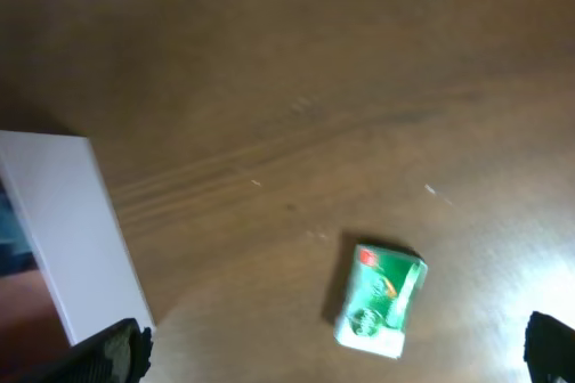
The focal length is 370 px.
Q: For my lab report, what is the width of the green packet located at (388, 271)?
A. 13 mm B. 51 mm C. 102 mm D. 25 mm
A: B
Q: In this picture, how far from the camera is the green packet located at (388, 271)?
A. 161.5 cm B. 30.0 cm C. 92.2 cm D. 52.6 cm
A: B
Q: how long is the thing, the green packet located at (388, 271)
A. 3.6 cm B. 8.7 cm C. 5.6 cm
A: B
